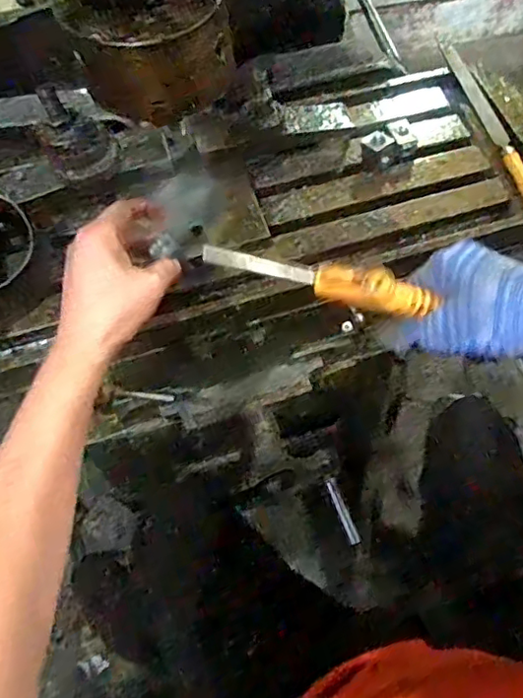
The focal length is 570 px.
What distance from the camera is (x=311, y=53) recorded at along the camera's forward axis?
62.6cm

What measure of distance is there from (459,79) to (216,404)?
1.573ft

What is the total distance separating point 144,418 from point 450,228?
1.346ft

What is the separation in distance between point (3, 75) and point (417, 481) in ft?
2.27

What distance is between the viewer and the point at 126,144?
0.56 metres

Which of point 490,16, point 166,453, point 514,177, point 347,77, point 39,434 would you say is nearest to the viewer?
point 39,434

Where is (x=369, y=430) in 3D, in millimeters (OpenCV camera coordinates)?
(131, 95, 686)

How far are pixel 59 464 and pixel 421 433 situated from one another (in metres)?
0.45

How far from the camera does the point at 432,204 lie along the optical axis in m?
0.56

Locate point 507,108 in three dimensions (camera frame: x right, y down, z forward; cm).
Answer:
(28.5, -27.6, 60.9)

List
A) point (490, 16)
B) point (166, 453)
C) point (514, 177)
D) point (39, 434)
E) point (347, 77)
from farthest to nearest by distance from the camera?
point (490, 16) > point (166, 453) > point (347, 77) > point (514, 177) > point (39, 434)

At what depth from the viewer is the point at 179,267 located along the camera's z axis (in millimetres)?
458

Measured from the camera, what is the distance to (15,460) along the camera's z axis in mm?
354

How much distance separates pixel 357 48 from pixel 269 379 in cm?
40.0

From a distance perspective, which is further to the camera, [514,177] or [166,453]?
[166,453]

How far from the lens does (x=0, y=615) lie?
0.32m

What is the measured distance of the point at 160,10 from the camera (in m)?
0.41

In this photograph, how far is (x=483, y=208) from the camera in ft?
1.83

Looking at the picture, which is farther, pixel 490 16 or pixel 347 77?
pixel 490 16

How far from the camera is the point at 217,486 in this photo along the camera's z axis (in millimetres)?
697

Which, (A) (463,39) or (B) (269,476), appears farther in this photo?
(A) (463,39)

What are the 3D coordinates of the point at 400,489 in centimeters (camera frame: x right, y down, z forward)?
(16.5, 16.3, 68.4)

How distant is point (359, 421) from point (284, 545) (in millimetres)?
162
